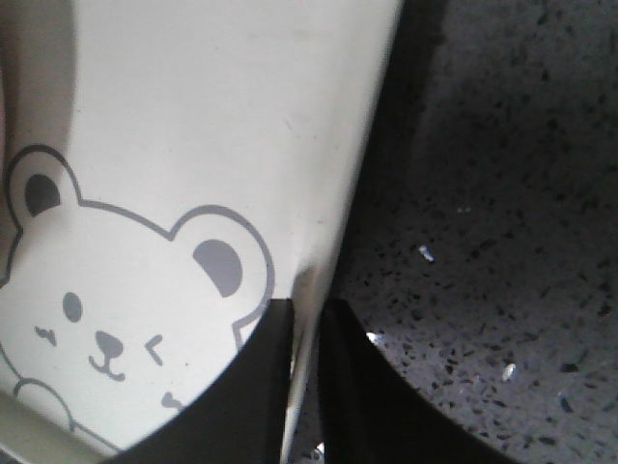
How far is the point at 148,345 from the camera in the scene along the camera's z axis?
0.160 meters

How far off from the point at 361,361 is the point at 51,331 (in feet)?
0.454

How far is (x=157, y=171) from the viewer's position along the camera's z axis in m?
0.143

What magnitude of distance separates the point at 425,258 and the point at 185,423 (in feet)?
0.229

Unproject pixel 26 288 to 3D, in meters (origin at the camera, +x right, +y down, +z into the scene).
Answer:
(-0.103, 0.027, 0.175)

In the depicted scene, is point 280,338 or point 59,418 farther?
point 59,418

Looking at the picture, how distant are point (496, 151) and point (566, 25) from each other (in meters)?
0.027

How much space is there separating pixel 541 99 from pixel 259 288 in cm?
8.5

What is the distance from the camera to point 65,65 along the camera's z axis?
0.146 metres

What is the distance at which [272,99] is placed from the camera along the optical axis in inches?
4.96

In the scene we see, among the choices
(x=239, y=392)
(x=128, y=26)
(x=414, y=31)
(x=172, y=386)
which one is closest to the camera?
(x=239, y=392)

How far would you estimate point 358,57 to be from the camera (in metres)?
0.116

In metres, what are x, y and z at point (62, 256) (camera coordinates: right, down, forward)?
(-0.084, 0.014, 0.164)

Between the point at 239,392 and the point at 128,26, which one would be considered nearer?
the point at 239,392

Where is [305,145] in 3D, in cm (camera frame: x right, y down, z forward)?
(-0.1, -1.8, 12.5)

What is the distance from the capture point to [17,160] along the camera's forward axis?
160 millimetres

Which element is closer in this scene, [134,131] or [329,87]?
[329,87]

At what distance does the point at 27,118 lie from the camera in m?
0.155

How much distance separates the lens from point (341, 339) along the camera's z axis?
0.309 ft

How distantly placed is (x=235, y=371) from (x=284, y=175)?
5.9cm

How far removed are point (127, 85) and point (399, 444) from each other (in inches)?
4.79

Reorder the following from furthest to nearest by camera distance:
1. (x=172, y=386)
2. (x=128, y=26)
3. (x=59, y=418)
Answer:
(x=59, y=418), (x=172, y=386), (x=128, y=26)

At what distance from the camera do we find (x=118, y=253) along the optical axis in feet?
0.508
